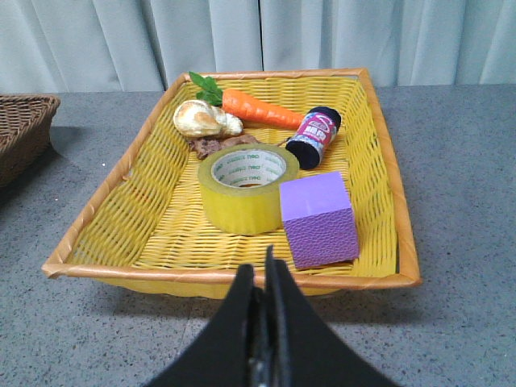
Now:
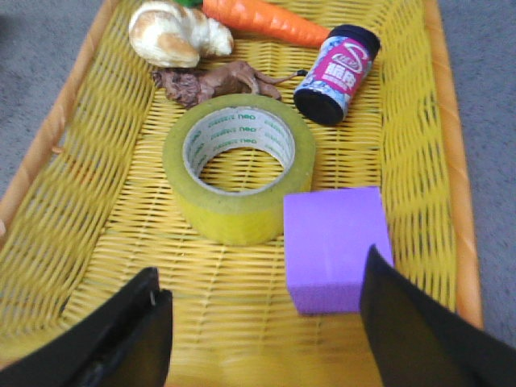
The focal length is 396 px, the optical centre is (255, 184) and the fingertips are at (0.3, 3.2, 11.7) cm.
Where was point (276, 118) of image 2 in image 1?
[272, 153]
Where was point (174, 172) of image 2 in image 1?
[205, 180]
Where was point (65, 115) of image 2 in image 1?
[131, 161]
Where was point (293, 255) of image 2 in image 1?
[287, 206]
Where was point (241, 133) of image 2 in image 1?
[249, 171]
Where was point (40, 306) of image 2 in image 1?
[111, 266]
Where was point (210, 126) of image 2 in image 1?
[228, 162]
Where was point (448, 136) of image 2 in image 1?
[385, 149]
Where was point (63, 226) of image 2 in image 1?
[127, 222]
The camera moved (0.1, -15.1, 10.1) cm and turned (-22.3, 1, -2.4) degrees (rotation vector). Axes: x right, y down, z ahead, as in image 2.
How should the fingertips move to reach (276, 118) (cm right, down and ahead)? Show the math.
In image 1: (272, 153)
Lens distortion: small
Without the rotation = (272, 153) rotated by (22.3, -1, 2.4) degrees = (272, -15)
Parallax in y = -15 - 118 = -133 px
Pixels from centre = -15 - 184 = -199 px
Depth = (focal length * move down - pixels from centre * move ahead) / parallax = (396 * (-15.1) - (-199) * 10.1) / (-133) = (-5979.6 - (-2009.9)) / (-133) = -3969.7 / (-133) = 29.8 cm
Right of the camera = (x - centre x) * depth / focal length = (276 - 255) * 29.8 / 396 = 1.6 cm
Down from the camera = (y - centre y) * depth / focal length = (118 - 184) * 29.8 / 396 = -5.0 cm
From the fingertips = (right, down, depth) - fingertips = (1.6, -5.0, 29.8) - (0.3, 3.2, 11.7) = (1.3, -8.2, 18.1) cm
Would closing now pinch that exact spot? no
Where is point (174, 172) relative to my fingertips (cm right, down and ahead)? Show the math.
In image 1: (205, 180)
Lens distortion: small
Without the rotation = (205, 180) rotated by (22.3, -1, 2.4) degrees = (197, 14)
Parallax in y = 14 - 172 = -158 px
Pixels from centre = 14 - 184 = -170 px
Depth = (focal length * move down - pixels from centre * move ahead) / parallax = (396 * (-15.1) - (-170) * 10.1) / (-158) = (-5979.6 - (-1717)) / (-158) = -4262.6 / (-158) = 27.0 cm
Right of the camera = (x - centre x) * depth / focal length = (174 - 255) * 27.0 / 396 = -5.5 cm
Down from the camera = (y - centre y) * depth / focal length = (172 - 184) * 27.0 / 396 = -0.8 cm
From the fingertips = (right, down, depth) - fingertips = (-5.5, -0.8, 27.0) - (0.3, 3.2, 11.7) = (-5.8, -4.0, 15.3) cm
Would closing now pinch that exact spot? no
